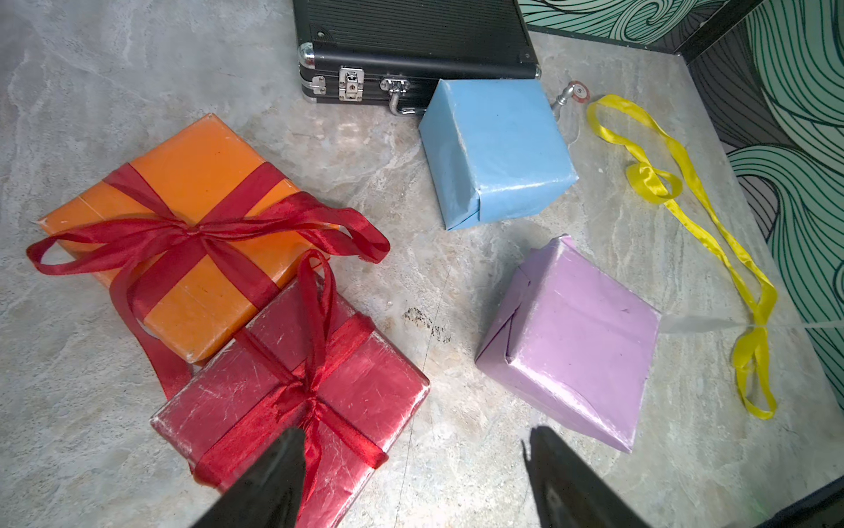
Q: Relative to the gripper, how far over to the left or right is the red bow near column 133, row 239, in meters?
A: left: 0.185 meters
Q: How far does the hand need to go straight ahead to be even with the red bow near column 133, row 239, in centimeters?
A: 11.9 centimeters
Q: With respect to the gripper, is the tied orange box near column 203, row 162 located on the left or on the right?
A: left
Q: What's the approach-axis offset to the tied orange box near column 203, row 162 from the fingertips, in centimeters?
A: 17.6 centimeters
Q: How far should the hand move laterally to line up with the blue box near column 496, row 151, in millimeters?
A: right: 83 millimeters
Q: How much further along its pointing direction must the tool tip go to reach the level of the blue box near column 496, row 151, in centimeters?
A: 26.0 centimeters
